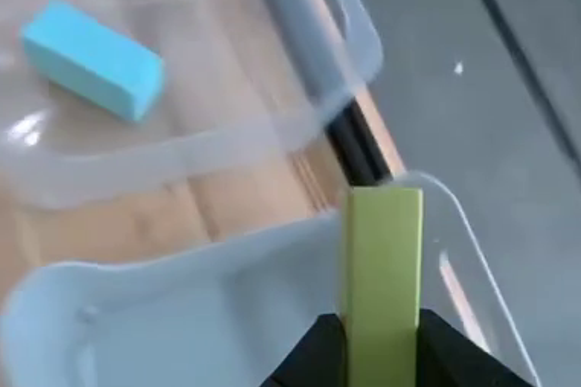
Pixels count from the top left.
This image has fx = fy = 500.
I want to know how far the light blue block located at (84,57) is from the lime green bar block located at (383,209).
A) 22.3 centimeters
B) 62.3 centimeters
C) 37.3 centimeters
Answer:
A) 22.3 centimeters
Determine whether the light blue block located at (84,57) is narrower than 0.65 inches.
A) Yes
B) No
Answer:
B) No
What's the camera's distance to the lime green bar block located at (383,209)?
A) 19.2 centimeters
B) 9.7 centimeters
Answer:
B) 9.7 centimeters
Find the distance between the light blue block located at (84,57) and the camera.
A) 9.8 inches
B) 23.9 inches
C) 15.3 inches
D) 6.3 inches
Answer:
A) 9.8 inches
